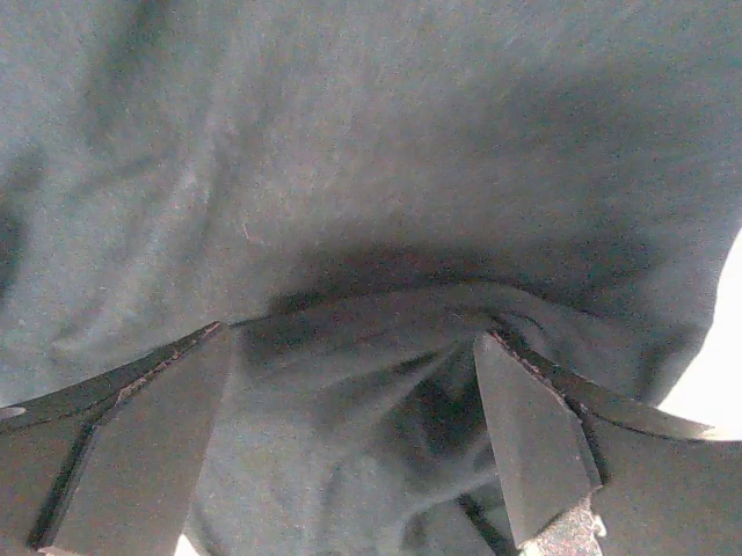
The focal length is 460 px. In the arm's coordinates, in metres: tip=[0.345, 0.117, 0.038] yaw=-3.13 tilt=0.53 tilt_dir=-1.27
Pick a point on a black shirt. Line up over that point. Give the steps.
Black shirt: pixel (348, 139)
Where the gripper would land: (360, 317)
Gap right in the picture ≈ -0.004 m
Gap up in the picture ≈ 0.061 m
Picture right, in the arm's axes = (cos(yaw), sin(yaw)) = (cos(-3.13), sin(-3.13)) = (-1.000, -0.012)
Picture up, in the arm's axes = (-sin(yaw), cos(yaw)) = (0.012, -1.000)
Move = gap right × picture right + gap up × picture up = -0.004 × (-1.000, -0.012) + 0.061 × (0.012, -1.000) = (0.005, -0.061) m
Goal = tip + move = (0.345, 0.117) + (0.005, -0.061) = (0.350, 0.056) m
Distance to move = √(0.005² + (-0.061)²) = 0.061 m
Lined up to begin with (within 0.02 m)? 0.061 ≥ 0.02, so no
